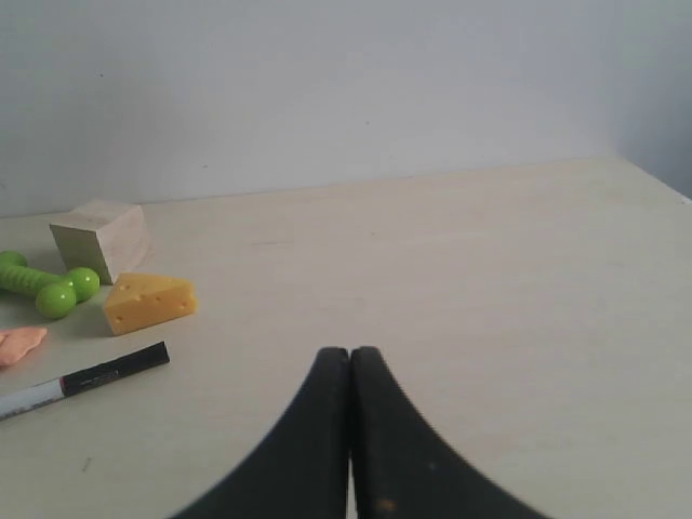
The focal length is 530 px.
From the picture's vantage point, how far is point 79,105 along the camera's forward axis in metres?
0.623

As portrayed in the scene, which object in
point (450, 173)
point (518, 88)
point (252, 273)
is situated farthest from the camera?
point (450, 173)

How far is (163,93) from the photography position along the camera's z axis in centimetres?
62.3

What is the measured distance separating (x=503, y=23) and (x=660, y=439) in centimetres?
47.0

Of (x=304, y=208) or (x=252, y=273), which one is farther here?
(x=304, y=208)

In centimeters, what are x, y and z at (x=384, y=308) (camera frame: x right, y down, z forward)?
(3.5, 6.1, 45.6)

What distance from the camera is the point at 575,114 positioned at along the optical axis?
0.680 metres

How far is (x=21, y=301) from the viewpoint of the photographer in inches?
20.02

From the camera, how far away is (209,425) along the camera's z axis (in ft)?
1.172

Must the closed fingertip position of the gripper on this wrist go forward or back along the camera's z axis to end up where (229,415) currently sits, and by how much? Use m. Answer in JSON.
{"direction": "forward", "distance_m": 0.243}

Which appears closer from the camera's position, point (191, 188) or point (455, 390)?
point (455, 390)

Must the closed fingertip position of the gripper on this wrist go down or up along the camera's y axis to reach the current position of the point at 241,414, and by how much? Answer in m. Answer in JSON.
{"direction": "down", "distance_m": 0.086}

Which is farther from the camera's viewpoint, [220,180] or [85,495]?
[220,180]

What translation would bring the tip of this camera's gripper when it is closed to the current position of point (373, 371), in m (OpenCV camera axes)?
(0.004, -0.008, -0.017)

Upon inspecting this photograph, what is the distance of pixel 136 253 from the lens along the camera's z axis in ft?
1.780

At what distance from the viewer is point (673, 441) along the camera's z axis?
31.9 centimetres

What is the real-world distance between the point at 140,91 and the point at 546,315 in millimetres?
498

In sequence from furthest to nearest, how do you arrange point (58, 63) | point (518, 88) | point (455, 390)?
1. point (518, 88)
2. point (58, 63)
3. point (455, 390)

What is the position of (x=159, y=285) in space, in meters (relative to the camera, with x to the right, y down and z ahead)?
(-0.156, 0.041, 0.453)

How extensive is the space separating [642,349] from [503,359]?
0.100m

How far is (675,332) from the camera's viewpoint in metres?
0.404

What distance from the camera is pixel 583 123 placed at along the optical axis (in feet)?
2.257

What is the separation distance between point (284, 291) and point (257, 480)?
1.392 ft

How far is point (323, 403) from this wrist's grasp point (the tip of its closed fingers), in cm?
3.1

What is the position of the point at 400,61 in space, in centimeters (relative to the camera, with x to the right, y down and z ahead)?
(6.6, -20.7, 62.7)

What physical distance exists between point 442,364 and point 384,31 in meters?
0.394

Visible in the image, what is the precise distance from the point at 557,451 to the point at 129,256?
41.7 centimetres
